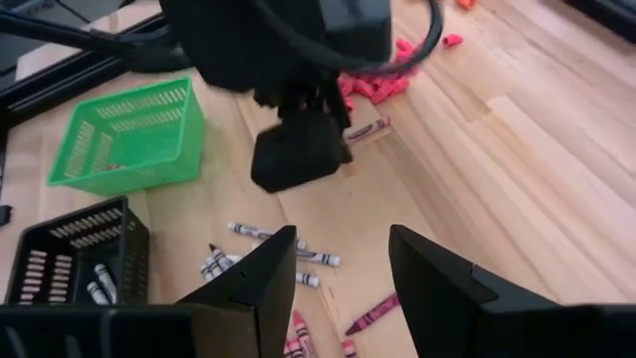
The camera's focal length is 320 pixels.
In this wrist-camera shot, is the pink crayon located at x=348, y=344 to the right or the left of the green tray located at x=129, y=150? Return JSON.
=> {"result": "right"}
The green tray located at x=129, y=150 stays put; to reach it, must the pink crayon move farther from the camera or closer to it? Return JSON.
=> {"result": "farther"}
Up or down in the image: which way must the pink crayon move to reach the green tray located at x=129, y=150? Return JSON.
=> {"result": "up"}
